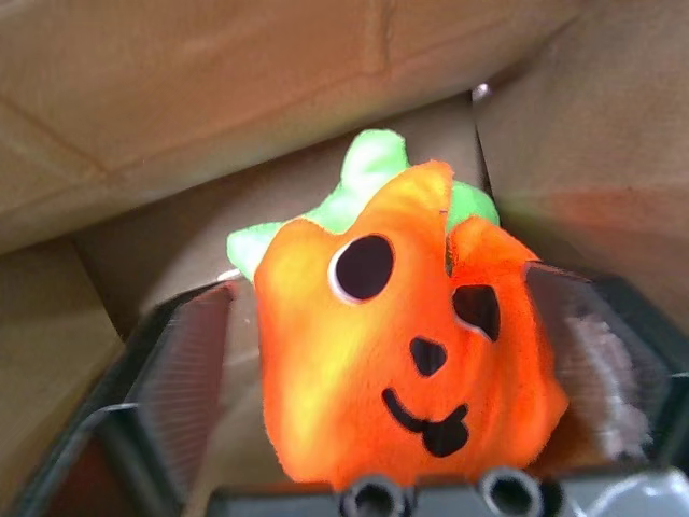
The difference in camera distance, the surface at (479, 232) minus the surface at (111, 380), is seven centimetres.
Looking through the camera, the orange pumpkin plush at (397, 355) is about ten centimetres away.
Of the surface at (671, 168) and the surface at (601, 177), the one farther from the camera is the surface at (601, 177).
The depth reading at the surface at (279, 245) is twelve centimetres.
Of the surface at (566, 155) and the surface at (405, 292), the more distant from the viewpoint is the surface at (566, 155).
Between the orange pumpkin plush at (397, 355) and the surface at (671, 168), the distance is eight centimetres.
